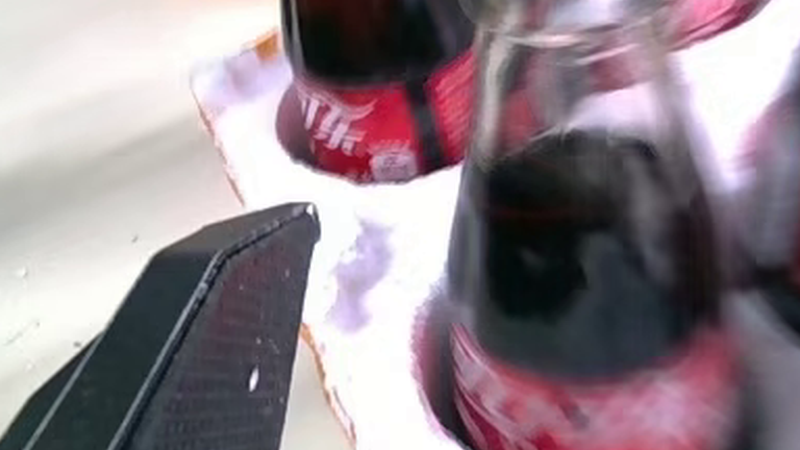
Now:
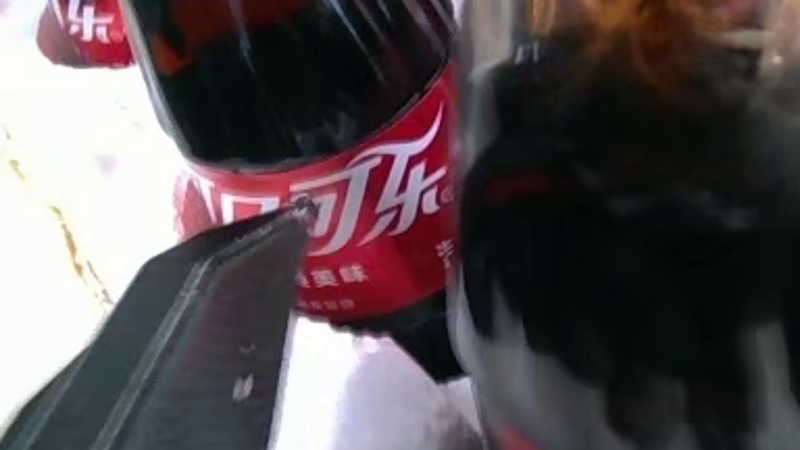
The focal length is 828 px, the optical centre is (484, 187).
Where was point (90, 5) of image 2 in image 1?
[341, 126]
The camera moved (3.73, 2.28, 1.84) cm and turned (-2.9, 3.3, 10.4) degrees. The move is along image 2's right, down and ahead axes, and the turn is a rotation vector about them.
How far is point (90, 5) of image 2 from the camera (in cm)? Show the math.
In image 1: (341, 126)
Lens distortion: small
Without the rotation = (341, 126) rotated by (2.9, -3.3, -10.4) degrees = (278, 115)
Disparity in x = 278 - 90 = 188 px
Pixels from centre = 278 - 484 = -206 px
Depth = (focal length * move right - pixels from centre * move ahead) / disparity = (828 * 3.73 - (-206) * 1.84) / 188 = (3088.44 - (-379.04)) / 188 = 3467.48 / 188 = 18.4 cm
